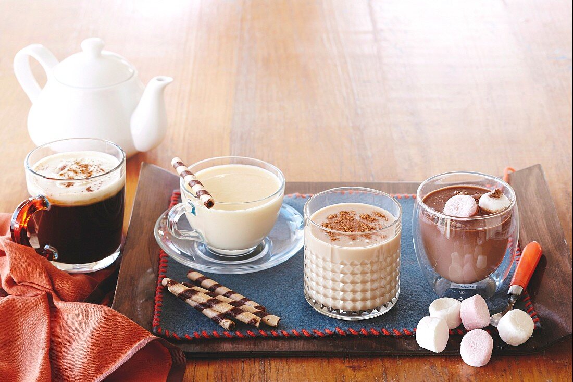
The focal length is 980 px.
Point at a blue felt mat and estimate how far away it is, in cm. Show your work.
Position in the image: (293, 300)
Edge pixels: (156, 306), (525, 295)
Span in pixels = √((525 - 156)² + (306 - 295)²) = 369 px
Physical span ≈ 32.1 cm
Distance from the camera = focal length × physical span / span in pixels = 980 × 32.1 / 369 = 85.3 cm
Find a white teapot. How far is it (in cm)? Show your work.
Position in the image: (92, 98)
Edge pixels: (16, 75), (166, 120)
Span in pixels = √((166 - 16)² + (120 - 75)²) = 157 px
Physical span ≈ 17.1 cm
Distance from the camera = focal length × physical span / span in pixels = 980 × 17.1 / 157 = 106.7 cm
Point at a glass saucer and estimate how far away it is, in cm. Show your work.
Position in the image: (236, 264)
Edge pixels: (165, 251), (302, 241)
Span in pixels = √((302 - 165)² + (251 - 241)²) = 137 px
Physical span ≈ 13.0 cm
Distance from the camera = focal length × physical span / span in pixels = 980 × 13.0 / 137 = 93.0 cm
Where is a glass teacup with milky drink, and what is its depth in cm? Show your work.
Position in the image: (233, 205)
Edge pixels: (174, 235), (282, 175)
Span in pixels = √((282 - 174)² + (235 - 175)²) = 124 px
Physical span ≈ 11.6 cm
Distance from the camera = focal length × physical span / span in pixels = 980 × 11.6 / 124 = 91.7 cm
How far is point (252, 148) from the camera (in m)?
1.158
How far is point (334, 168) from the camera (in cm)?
111.9
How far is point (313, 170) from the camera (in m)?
1.112
